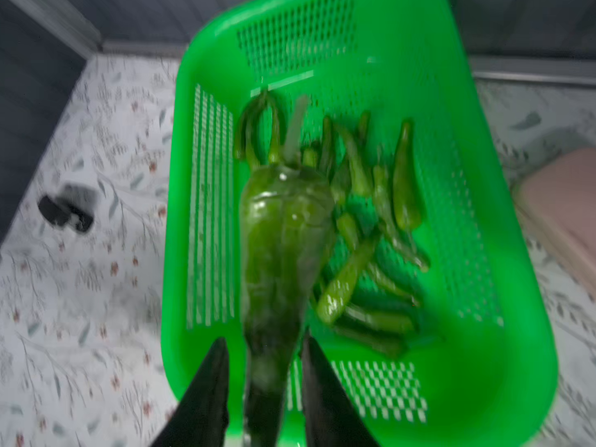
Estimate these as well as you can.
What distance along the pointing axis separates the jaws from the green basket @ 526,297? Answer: ~5.5 centimetres
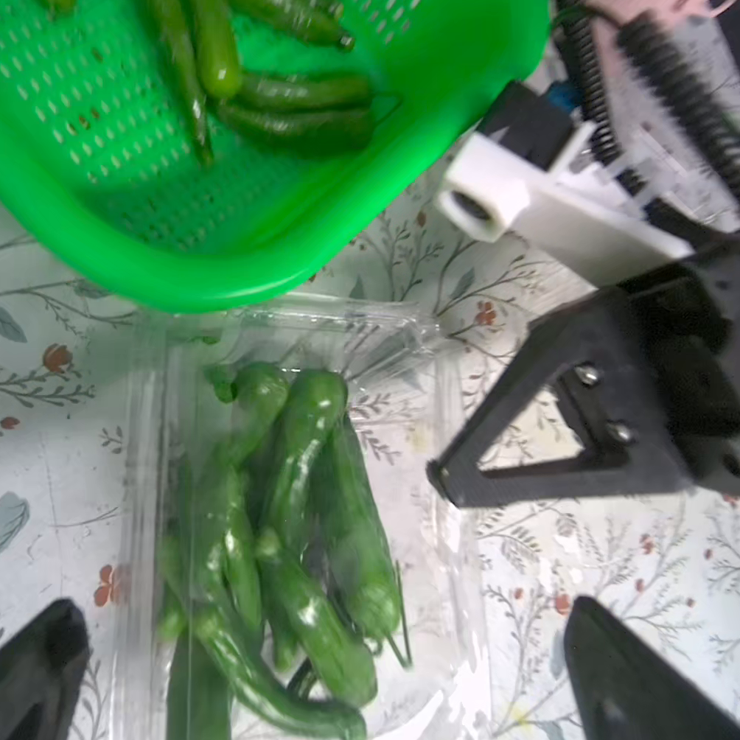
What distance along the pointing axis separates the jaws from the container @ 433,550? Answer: ~12.8 centimetres
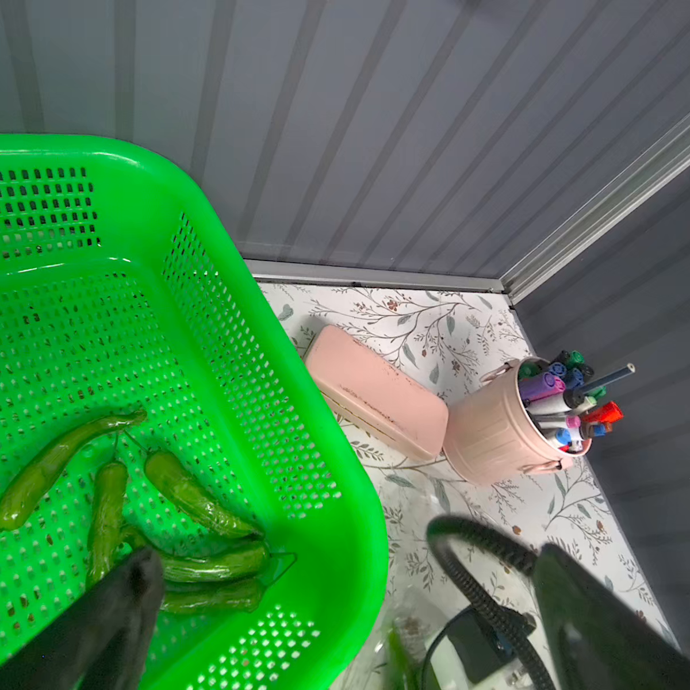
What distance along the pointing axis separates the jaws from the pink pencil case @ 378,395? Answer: ~25.8 centimetres
